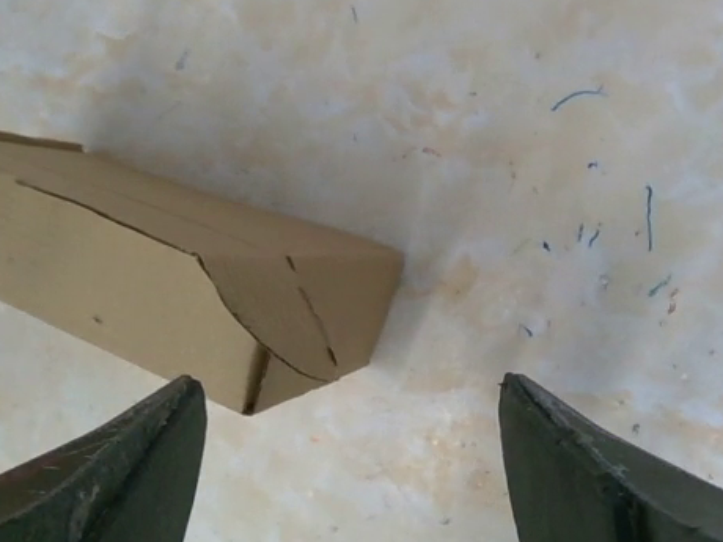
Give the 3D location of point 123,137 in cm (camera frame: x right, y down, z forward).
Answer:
(-12.0, -6.7, 34.6)

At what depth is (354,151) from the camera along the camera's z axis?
299mm

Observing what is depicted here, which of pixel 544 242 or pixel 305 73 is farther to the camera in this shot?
pixel 305 73

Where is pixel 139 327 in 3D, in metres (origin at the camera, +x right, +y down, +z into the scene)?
(-0.073, 0.019, 0.223)

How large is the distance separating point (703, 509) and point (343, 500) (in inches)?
9.05

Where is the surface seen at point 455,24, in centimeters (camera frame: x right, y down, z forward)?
(3.9, -10.2, 28.5)

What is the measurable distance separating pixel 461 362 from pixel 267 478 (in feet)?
0.34

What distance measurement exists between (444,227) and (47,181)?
5.98 inches

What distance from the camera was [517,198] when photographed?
0.27m

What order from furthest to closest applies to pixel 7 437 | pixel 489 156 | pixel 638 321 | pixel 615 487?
pixel 7 437
pixel 489 156
pixel 638 321
pixel 615 487

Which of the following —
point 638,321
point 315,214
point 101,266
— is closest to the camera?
point 101,266

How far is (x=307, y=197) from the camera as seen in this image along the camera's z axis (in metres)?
0.31

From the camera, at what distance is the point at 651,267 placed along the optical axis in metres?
0.25

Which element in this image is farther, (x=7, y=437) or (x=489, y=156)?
(x=7, y=437)

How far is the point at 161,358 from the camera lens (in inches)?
8.71

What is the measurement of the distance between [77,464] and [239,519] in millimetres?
235

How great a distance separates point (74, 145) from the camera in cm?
34.3

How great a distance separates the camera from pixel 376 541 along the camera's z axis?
28.5 cm

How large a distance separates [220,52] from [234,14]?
0.02 m

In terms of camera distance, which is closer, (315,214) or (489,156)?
(489,156)

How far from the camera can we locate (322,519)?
294 mm

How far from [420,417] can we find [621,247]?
105 millimetres

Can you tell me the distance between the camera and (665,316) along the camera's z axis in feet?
0.82
